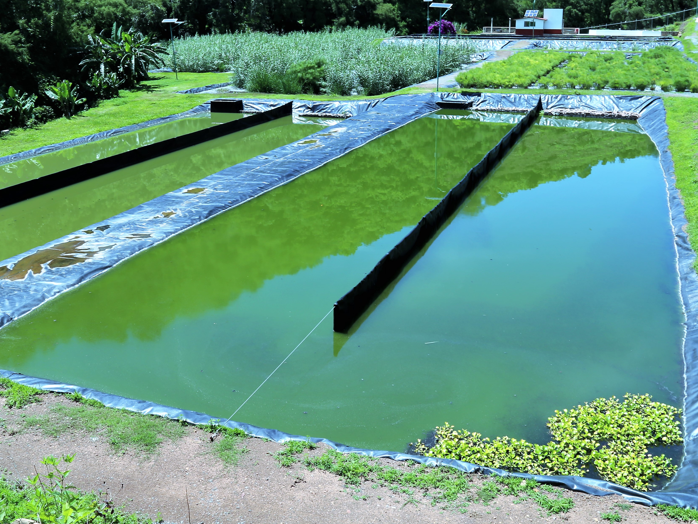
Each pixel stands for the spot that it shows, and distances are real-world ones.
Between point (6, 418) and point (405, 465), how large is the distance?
126 inches

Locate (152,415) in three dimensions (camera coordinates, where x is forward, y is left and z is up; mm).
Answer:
(5719, 1604, -1243)

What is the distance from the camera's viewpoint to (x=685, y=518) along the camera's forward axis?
4.52m

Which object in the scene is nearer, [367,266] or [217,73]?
[367,266]

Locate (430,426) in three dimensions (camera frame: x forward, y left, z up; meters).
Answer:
(6.13, -0.68, -1.39)

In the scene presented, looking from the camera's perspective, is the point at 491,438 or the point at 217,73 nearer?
the point at 491,438

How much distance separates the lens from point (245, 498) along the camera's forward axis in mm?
4691

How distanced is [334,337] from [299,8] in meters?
39.1

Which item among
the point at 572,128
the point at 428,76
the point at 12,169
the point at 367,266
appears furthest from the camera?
the point at 428,76

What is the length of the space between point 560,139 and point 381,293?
11157 millimetres

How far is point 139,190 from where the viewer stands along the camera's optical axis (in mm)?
13366

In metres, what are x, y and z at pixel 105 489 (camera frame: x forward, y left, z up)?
(4.72, 1.63, -1.52)

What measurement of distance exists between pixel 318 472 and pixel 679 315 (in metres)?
5.19

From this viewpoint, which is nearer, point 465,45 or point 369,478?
point 369,478

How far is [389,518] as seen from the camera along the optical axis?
448cm

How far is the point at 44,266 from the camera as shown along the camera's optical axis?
9.10 m

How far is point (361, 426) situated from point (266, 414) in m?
0.84

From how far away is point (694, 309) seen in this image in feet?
25.8

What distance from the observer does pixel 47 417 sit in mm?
5632

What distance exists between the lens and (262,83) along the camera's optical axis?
23.8 meters

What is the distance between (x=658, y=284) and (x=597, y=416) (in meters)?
3.54

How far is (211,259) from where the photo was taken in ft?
32.3

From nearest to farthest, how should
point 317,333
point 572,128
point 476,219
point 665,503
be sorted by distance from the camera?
point 665,503
point 317,333
point 476,219
point 572,128
